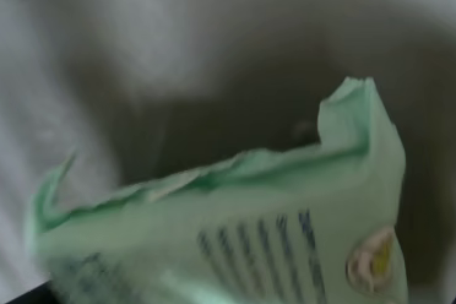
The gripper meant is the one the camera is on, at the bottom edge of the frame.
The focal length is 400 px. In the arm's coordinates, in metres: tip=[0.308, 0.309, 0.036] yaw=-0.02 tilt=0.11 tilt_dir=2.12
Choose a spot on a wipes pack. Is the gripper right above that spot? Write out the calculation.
Wipes pack: at (226, 271)
Spot straight below the gripper: (263, 301)
Error right in the image ≈ -0.005 m
Error up in the image ≈ 0.021 m
Image right, in the arm's axes = (cos(yaw), sin(yaw)) = (cos(-0.02), sin(-0.02)) = (1.000, -0.020)
Image up, in the arm's axes = (-sin(yaw), cos(yaw)) = (0.020, 1.000)
Move = error right * image right + error up * image up = -0.005 * (1.000, -0.020) + 0.021 * (0.020, 1.000) = (-0.005, 0.021) m
Goal = tip + move = (0.308, 0.309) + (-0.005, 0.021) = (0.303, 0.330) m
Distance to move = sqrt((-0.005)^2 + 0.021^2) = 0.022 m
Lined up (within 0.02 m)? 0.022 >= 0.02, so no
